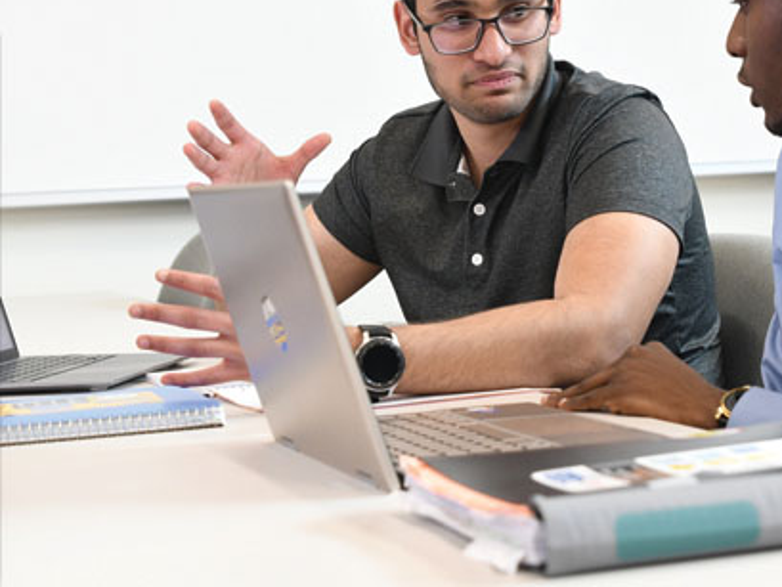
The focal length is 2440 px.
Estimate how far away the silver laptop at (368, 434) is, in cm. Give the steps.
Edge pixels: (190, 193), (554, 446)
True size ≈ 35.4 cm
Apparent size = sqrt((554 - 190)^2 + (446 - 193)^2) = 443 px
Depth = focal length * true size / apparent size = 2440 * 35.4 / 443 = 195.0 cm
